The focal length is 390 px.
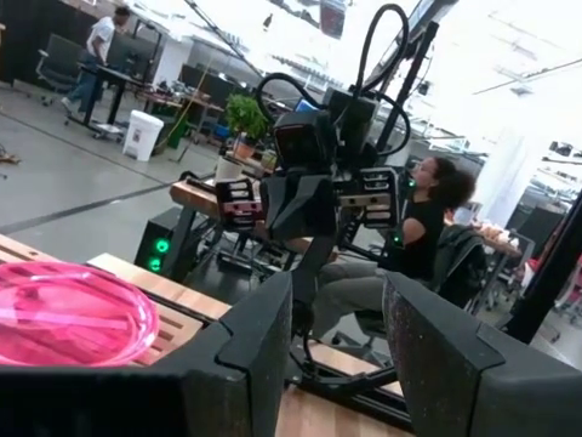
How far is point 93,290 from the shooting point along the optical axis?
1.285ft

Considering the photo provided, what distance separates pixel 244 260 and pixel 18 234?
55.90 inches

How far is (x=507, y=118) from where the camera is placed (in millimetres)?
4869

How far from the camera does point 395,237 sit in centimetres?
191.9

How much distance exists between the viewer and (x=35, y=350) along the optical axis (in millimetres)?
304

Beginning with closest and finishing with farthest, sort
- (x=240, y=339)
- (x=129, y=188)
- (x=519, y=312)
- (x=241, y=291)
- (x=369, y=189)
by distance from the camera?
(x=240, y=339) → (x=369, y=189) → (x=519, y=312) → (x=241, y=291) → (x=129, y=188)

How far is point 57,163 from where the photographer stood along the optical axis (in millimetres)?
4013

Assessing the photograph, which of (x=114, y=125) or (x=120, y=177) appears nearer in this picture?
(x=120, y=177)

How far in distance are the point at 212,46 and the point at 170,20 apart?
636mm

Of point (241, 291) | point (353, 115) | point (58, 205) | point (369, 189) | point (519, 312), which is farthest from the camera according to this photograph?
point (58, 205)

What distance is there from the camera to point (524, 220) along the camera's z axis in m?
5.168

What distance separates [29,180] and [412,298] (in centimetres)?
397.8

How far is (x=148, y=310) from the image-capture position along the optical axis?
388 millimetres

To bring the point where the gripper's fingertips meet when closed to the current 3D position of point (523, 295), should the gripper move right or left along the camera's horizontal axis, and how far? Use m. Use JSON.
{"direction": "right", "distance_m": 0.376}

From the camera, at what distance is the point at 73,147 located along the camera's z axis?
4723 mm

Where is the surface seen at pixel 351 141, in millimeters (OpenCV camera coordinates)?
(67, -86, 437)

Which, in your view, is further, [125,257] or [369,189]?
[125,257]

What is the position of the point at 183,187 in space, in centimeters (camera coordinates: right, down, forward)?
(-47.4, -13.7, 176.3)

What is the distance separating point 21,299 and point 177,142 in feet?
18.865

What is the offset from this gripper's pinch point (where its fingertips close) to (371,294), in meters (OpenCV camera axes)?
(0.414, 0.382, 1.951)

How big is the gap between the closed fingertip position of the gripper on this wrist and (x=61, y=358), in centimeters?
28.9

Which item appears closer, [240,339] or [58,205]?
[240,339]

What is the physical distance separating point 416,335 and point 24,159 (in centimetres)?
451.0

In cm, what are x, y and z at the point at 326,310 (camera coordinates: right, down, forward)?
(20.0, 50.8, 216.6)

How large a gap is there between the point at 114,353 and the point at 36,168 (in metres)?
4.062

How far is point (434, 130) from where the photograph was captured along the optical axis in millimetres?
5160

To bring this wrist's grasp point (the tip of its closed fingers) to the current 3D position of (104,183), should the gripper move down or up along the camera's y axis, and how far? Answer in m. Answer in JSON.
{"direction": "up", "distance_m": 0.363}
